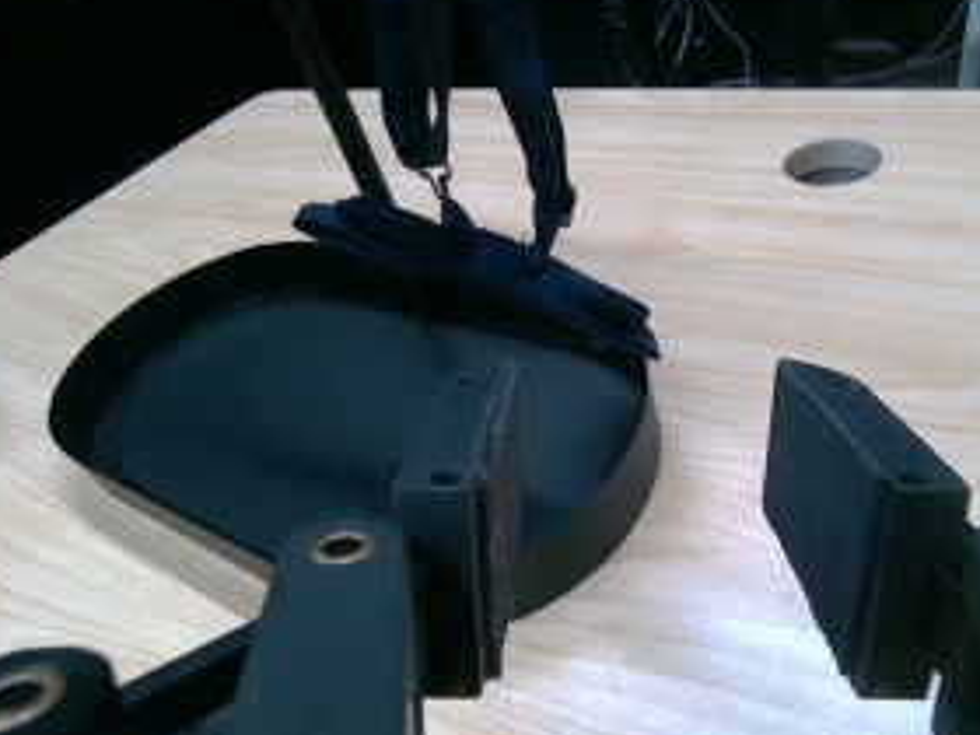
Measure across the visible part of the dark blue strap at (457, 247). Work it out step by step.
Physical size ≈ 9.7 cm
Opposite edges: (332, 203), (645, 314)
Size in the image = √((645 - 332)² + (314 - 203)²) = 332 px
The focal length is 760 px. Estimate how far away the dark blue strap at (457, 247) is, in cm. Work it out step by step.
Depth = focal length · physical size / size in the image = 760 · 9.7 / 332 = 22.2 cm
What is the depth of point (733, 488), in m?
0.26
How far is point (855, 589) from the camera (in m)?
0.08
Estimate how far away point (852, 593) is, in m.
0.08
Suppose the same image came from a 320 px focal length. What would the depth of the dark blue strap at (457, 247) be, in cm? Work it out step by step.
Depth = focal length · physical size / size in the image = 320 · 9.7 / 332 = 9.3 cm
